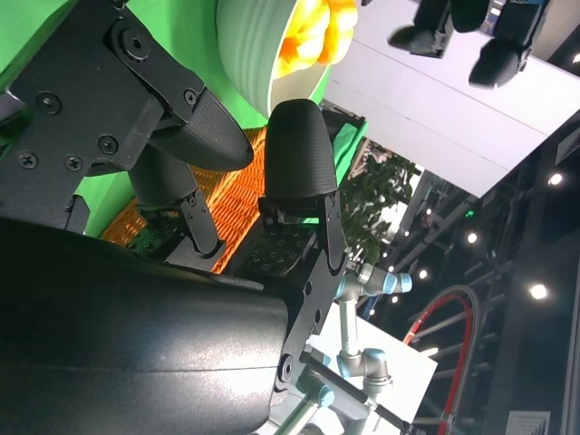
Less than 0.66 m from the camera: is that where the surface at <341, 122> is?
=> No
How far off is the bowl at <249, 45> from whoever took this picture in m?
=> 0.33
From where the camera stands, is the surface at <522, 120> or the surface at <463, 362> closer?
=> surface at <522, 120>
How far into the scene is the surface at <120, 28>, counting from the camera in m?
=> 0.07
